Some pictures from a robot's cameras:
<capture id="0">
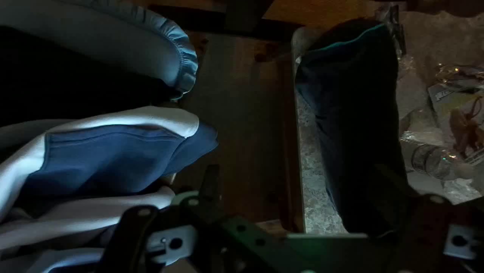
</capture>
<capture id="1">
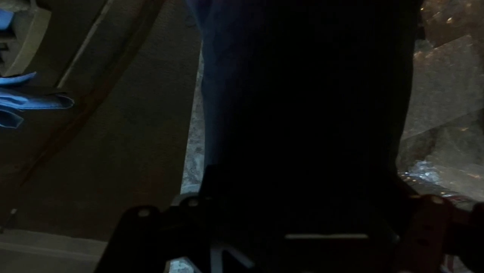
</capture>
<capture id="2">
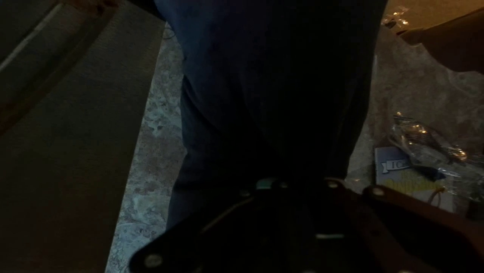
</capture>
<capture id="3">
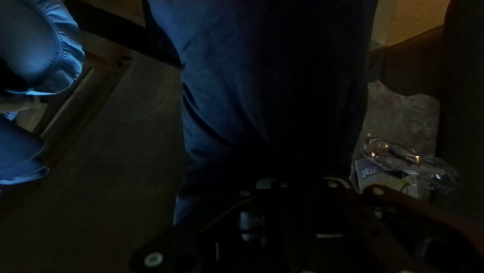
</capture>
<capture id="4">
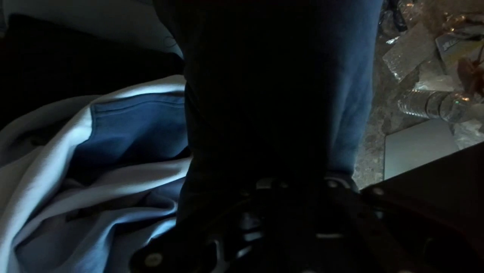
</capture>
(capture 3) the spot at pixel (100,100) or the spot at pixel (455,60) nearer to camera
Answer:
The spot at pixel (455,60).
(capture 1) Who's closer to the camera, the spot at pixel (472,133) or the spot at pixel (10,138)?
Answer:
The spot at pixel (472,133).
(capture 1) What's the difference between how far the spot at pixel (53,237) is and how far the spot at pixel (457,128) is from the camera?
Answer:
Approx. 580 mm.
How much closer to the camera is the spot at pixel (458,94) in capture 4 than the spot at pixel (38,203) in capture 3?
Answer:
354 mm.
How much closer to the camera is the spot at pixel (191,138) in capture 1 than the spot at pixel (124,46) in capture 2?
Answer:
514 mm.
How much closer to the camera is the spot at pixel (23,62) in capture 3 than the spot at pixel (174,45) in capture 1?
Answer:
360 mm.
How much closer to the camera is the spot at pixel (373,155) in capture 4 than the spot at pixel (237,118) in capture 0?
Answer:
497 mm.
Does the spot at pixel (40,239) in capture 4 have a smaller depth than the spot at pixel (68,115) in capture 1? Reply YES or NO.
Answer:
YES.
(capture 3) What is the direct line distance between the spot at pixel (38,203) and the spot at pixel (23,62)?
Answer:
Approx. 615 mm.
